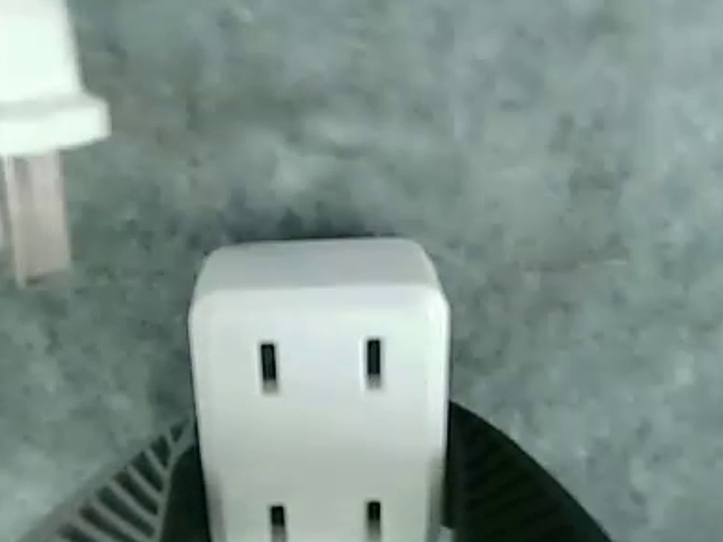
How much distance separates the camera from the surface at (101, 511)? 9.3 cm.
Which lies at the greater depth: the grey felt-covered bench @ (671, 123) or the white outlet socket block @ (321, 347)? The grey felt-covered bench.
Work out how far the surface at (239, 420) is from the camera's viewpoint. 10.1 cm.
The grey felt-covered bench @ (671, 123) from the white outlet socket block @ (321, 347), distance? 6.1 cm.
